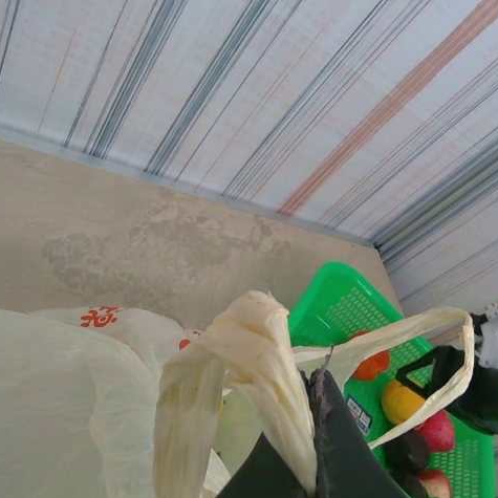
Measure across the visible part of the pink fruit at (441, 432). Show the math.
Real span ≈ 4.7 cm
Opposite edges: (427, 441), (453, 426)
Span in the image = sqrt((453 - 427)^2 + (441 - 426)^2) = 30 px
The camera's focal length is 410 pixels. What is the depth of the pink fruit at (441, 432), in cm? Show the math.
Depth = focal length * real span / span in the image = 410 * 4.7 / 30 = 64.2 cm
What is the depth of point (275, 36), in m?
0.509
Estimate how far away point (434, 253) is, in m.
0.891
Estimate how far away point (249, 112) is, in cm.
59.2
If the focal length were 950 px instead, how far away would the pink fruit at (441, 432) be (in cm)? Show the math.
Depth = focal length * real span / span in the image = 950 * 4.7 / 30 = 148.8 cm
